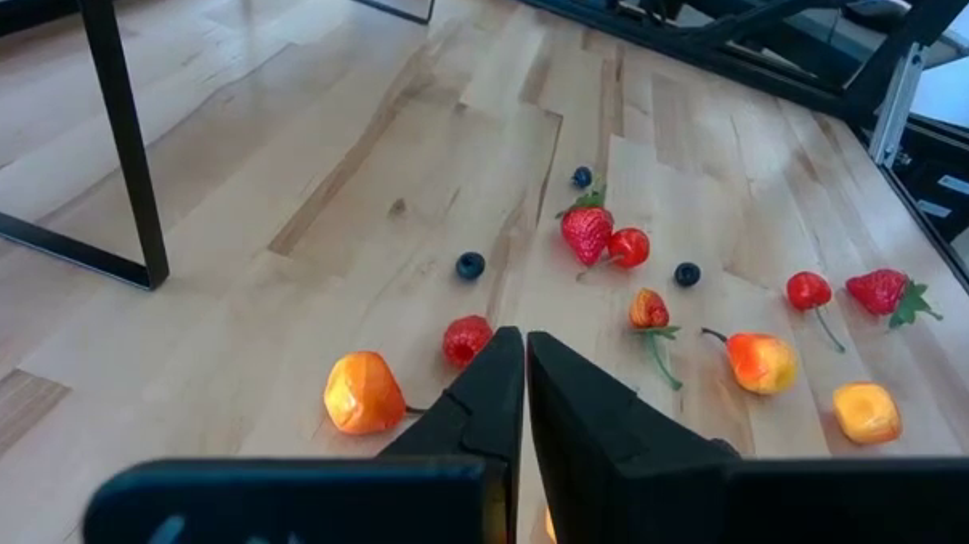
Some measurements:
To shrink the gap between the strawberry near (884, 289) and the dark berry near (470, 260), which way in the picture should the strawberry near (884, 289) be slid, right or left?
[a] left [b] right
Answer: [a]
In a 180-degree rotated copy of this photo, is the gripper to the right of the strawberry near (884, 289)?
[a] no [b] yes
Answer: [b]
